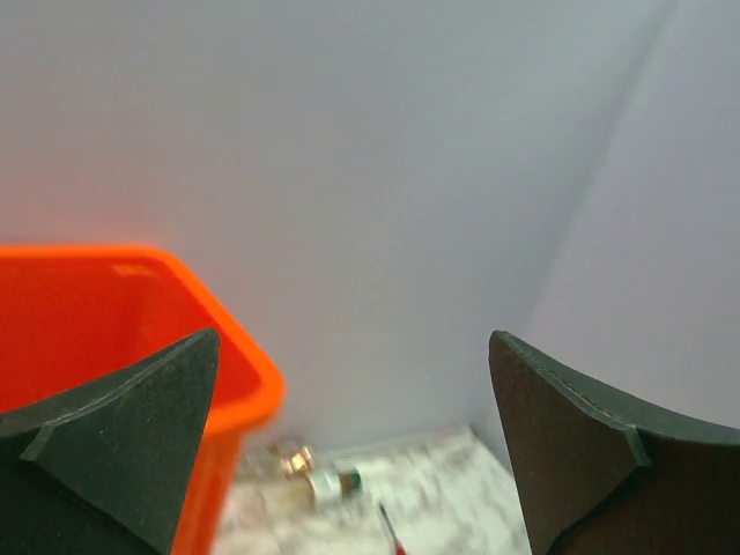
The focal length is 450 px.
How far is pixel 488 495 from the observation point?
839 millimetres

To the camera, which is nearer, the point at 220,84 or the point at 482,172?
the point at 220,84

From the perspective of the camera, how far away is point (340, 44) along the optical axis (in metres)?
0.51

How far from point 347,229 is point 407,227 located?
0.324 feet

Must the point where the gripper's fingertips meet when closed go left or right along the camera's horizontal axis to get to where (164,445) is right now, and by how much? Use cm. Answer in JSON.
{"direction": "left", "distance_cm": 4.5}

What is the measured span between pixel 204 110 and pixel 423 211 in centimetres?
33.2

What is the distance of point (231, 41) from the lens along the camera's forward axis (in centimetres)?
45.6

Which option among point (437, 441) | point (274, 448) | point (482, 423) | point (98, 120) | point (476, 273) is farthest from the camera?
point (482, 423)

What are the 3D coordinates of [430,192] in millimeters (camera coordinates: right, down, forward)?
(84, -133, 667)

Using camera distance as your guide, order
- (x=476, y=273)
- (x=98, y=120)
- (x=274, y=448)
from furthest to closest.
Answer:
(x=476, y=273)
(x=274, y=448)
(x=98, y=120)

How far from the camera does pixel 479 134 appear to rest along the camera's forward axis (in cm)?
65.9

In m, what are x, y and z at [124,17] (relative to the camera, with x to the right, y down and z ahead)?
(-0.228, -0.242, 0.409)

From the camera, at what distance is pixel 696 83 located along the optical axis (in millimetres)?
681

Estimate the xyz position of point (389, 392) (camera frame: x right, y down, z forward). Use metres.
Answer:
(0.028, 0.200, 0.831)

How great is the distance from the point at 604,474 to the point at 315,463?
0.79m

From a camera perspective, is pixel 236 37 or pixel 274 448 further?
pixel 274 448

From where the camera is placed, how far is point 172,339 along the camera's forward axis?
0.49 meters

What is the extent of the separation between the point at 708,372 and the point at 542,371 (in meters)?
0.73

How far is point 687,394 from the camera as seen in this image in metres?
0.68

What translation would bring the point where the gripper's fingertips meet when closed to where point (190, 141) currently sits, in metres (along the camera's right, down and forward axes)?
(-0.191, -0.171, 0.337)

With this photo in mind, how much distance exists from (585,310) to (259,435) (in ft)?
2.02

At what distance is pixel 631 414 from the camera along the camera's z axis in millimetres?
79

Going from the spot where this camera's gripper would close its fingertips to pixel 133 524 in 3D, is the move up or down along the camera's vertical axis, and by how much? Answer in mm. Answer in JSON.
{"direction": "down", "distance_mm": 33}

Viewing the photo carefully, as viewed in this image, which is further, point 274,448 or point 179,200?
point 274,448

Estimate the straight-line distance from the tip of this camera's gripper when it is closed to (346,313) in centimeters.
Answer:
55.1

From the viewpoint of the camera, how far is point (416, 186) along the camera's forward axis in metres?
0.65

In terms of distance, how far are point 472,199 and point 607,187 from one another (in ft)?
0.91
